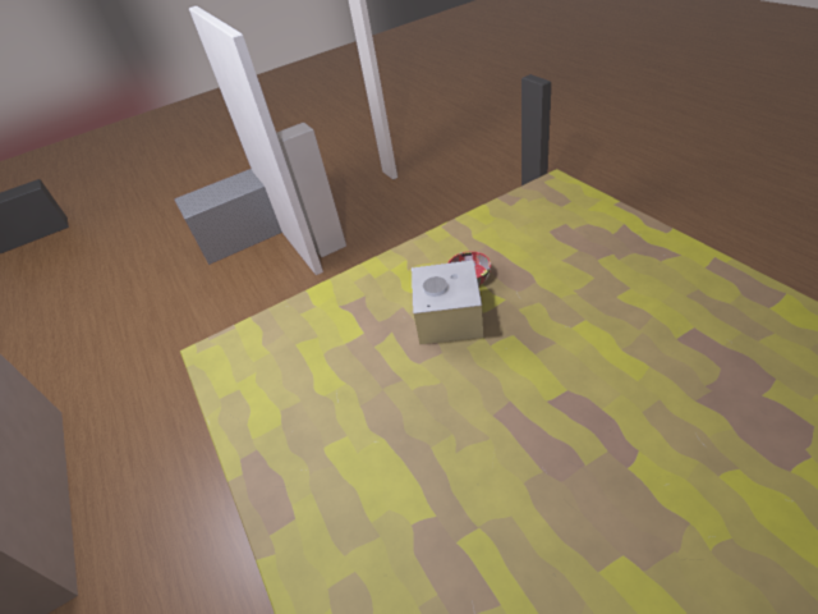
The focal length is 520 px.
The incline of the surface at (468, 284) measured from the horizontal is 0 deg.
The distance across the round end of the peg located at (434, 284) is 43 millimeters.
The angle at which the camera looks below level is 43 deg.
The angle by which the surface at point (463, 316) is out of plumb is 0 deg.
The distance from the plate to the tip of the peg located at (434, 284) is 8 millimeters.
